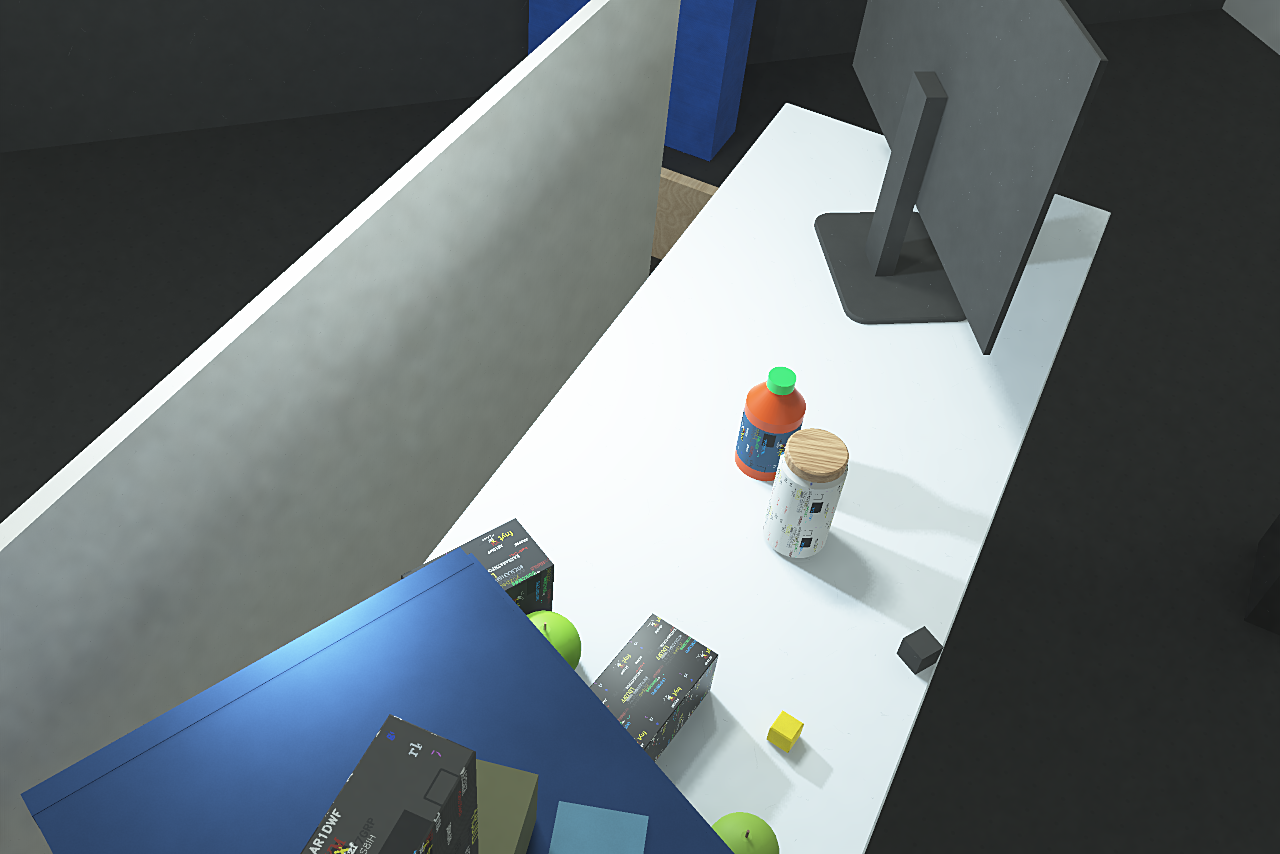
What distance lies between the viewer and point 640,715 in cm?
109.9

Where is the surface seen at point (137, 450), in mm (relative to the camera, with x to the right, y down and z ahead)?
(-442, 21, 1091)

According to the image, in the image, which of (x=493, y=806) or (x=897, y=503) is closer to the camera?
(x=493, y=806)

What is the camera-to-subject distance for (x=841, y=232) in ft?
5.527

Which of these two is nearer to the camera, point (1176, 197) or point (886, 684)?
point (886, 684)

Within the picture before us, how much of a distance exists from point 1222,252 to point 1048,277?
1.907 m

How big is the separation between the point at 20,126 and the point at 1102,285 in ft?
9.029

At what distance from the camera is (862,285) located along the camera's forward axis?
161.2 cm

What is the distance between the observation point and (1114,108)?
372.5cm

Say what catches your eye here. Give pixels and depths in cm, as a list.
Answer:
- bottle [768, 424]: 131.7 cm
- box [656, 683]: 112.3 cm

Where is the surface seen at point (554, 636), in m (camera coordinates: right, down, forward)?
(-0.079, 0.194, 1.147)

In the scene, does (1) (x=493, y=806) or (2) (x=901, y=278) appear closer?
(1) (x=493, y=806)

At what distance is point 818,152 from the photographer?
182.6 centimetres

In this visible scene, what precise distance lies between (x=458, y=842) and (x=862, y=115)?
10.896 ft

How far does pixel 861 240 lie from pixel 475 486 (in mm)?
683

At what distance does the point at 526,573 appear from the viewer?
1.174m

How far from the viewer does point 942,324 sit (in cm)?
158.9

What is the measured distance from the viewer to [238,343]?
1169 mm
